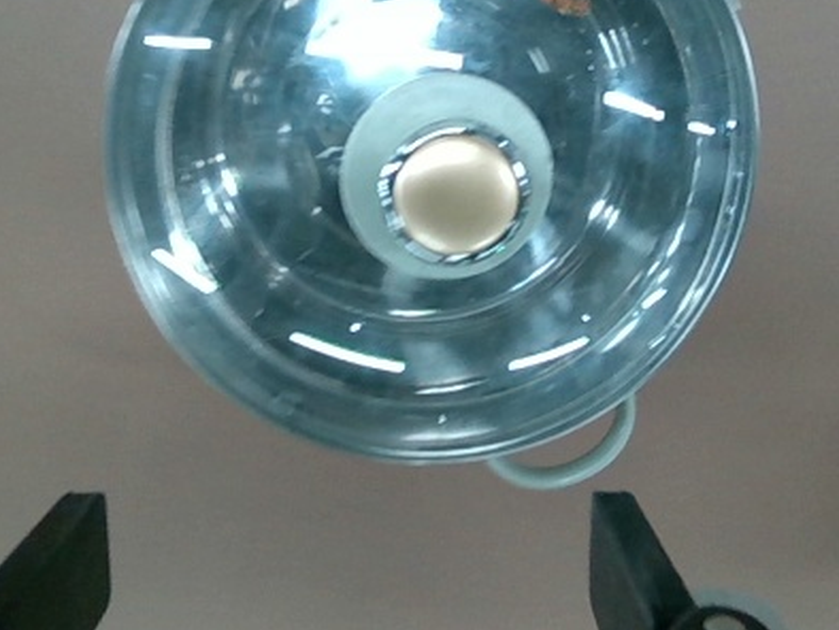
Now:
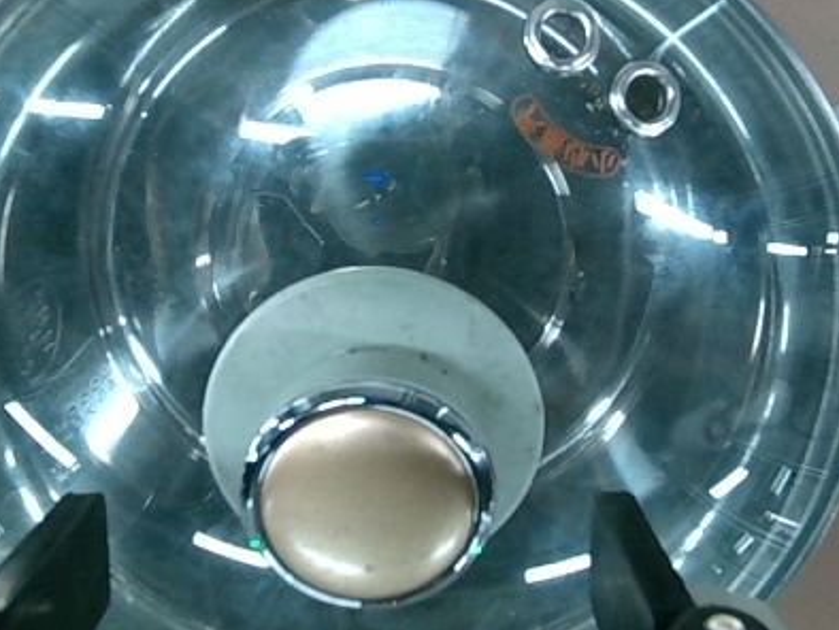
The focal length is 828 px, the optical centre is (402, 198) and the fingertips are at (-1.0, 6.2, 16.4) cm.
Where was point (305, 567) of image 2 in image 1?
[421, 233]
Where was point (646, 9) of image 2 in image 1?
out of view
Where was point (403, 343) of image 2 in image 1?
[468, 116]
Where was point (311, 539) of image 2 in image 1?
[426, 215]
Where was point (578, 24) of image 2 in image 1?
out of view
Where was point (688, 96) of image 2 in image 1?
out of view
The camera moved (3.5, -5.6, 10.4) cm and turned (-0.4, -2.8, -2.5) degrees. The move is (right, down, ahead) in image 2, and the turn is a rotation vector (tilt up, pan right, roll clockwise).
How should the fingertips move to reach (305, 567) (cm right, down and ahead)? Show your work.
Match in image 1: (421, 233)
Lens distortion: small
Corrected for the turn = (421, 233) rotated by (0.4, 2.8, 2.5) degrees = (460, 229)
Shift in y = 229 − 567 = -338 px
Pixels from centre = 229 − 198 = 31 px
Depth = (focal length × move down − pixels from centre × move ahead) / shift = (828 × (-5.6) − 31 × 10.4) / (-338) = (-4636.8 − 322.4) / (-338) = -4959.2 / (-338) = 14.7 cm
Right of the camera = (x − centre x) × depth / focal length = (305 − 402) × 14.7 / 828 = -1.7 cm
Down from the camera = (y − centre y) × depth / focal length = (567 − 198) × 14.7 / 828 = 6.6 cm
Offset = (right, down, depth) − fingertips = (-1.7, 6.6, 14.7) − (-1.0, 6.2, 16.4) = (-0.7, 0.4, -1.7) cm
Would the fingertips close on that exact spot? yes
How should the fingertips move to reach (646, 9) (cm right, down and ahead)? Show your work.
Match in image 1: out of view, so can't triangulate
Depth ≈ 19.3 cm
Right of the camera = (x − centre x) × depth / focal length = (646 − 402) × 19.3 / 828 = 5.7 cm
Down from the camera = (y − centre y) × depth / focal length = (9 − 198) × 19.3 / 828 = -4.4 cm
Offset = (right, down, depth) − fingertips = (5.7, -4.4, 19.3) − (-1.0, 6.2, 16.4) = (6.7, -10.6, 2.9) cm
Would the fingertips close on that exact spot? no
